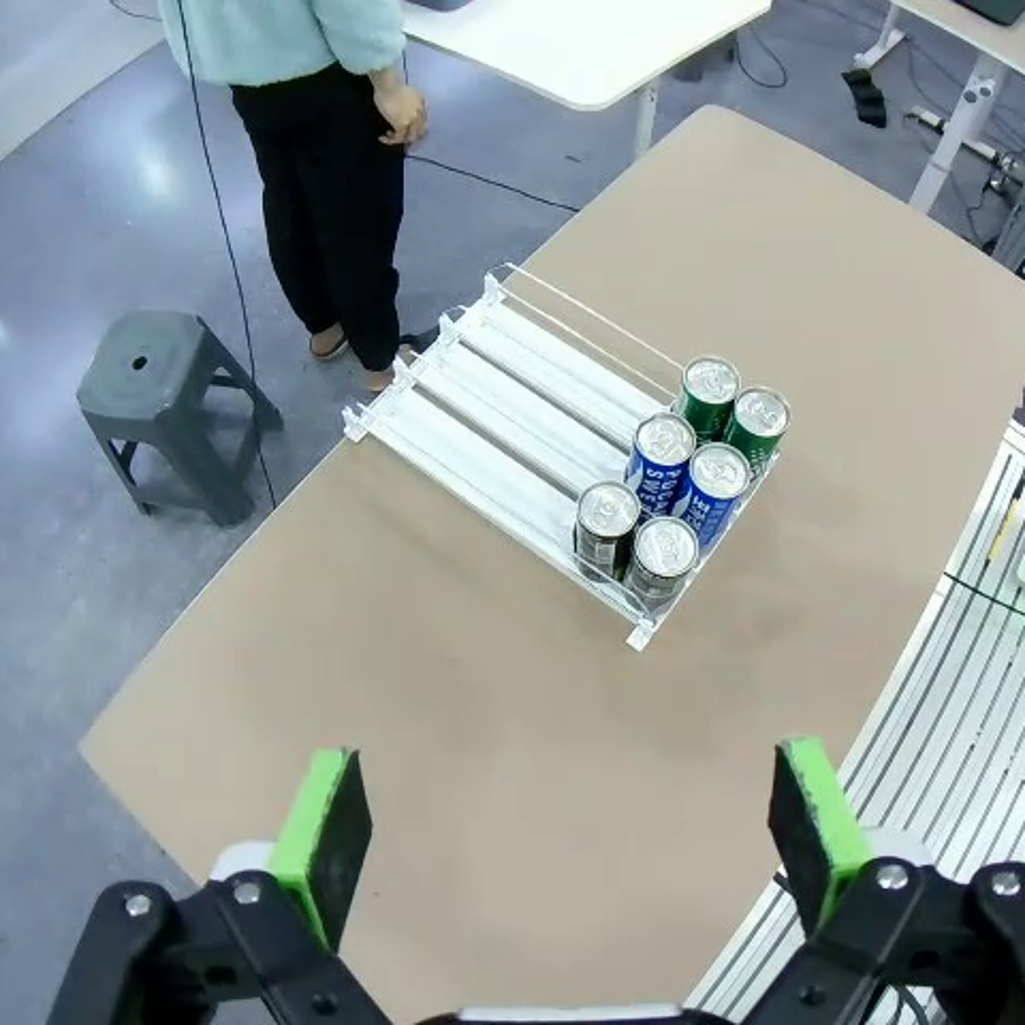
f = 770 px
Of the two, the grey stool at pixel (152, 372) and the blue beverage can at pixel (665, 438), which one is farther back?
The grey stool
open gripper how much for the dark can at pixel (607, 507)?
About 2 inches
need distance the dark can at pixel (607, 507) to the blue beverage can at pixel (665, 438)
About 3 inches
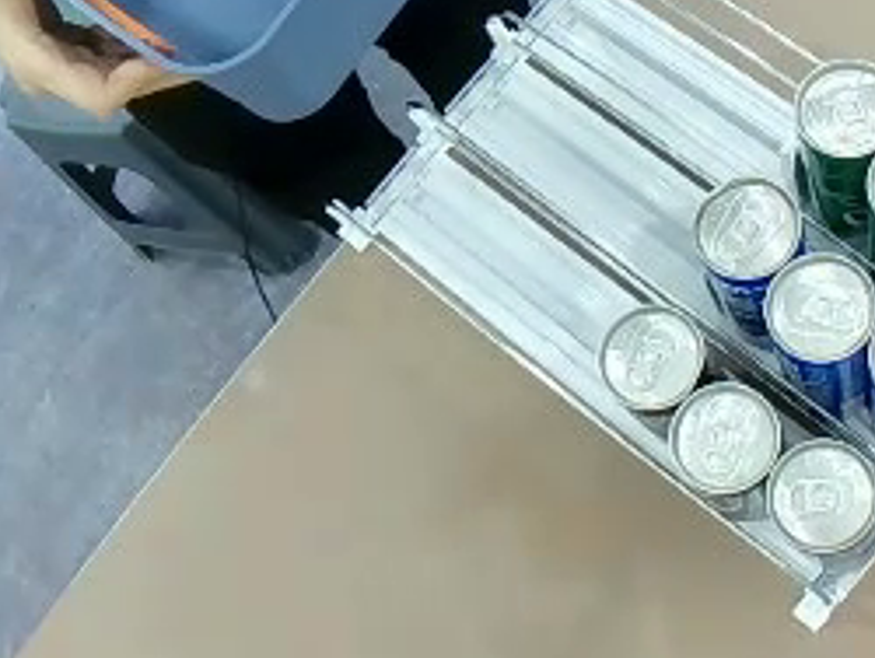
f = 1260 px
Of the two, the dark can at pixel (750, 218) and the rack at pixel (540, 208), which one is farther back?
The rack
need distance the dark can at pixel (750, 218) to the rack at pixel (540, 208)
About 9 inches
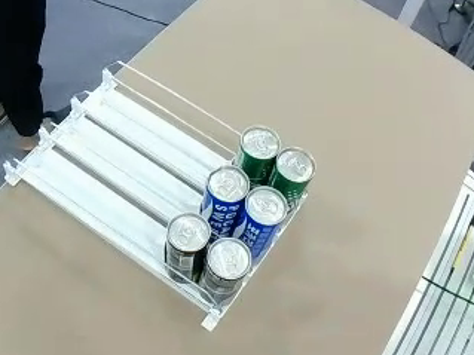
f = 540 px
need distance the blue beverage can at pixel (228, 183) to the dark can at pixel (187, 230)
About 3 inches
